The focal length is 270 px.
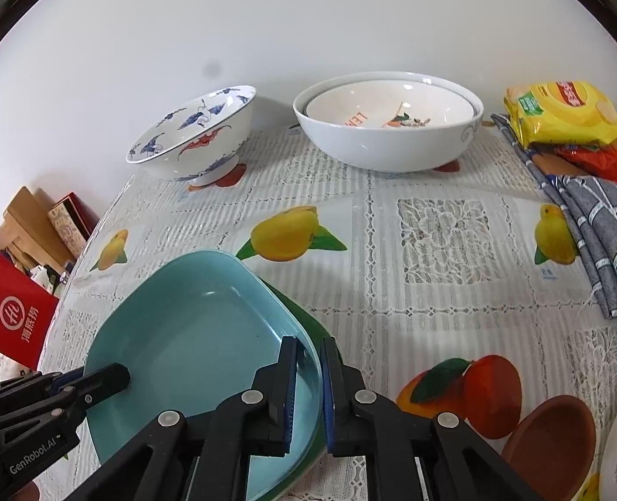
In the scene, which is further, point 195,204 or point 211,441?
point 195,204

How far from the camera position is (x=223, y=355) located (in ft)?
0.47

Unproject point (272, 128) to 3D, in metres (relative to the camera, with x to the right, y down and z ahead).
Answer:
(-0.053, -0.183, 0.370)

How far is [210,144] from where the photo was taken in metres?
0.25

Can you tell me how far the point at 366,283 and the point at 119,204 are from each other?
0.41 meters

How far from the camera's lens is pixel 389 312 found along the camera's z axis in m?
0.16

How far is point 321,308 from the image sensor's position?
0.576 feet

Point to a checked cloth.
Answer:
[607, 242]

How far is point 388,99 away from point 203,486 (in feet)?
1.24

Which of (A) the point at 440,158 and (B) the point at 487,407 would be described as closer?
(B) the point at 487,407

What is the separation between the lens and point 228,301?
0.535 feet

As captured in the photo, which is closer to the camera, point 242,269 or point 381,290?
point 242,269

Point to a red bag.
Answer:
(15, 316)

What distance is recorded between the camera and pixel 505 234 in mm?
178

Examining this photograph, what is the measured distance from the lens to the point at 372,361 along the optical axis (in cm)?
14.6

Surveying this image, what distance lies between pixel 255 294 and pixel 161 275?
0.07 m

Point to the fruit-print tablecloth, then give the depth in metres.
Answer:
[442,242], 0.187 metres

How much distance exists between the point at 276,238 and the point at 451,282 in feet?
0.45

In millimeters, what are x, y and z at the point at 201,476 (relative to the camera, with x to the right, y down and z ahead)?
(-23, 48, 39)

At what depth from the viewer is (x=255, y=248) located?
0.21 m
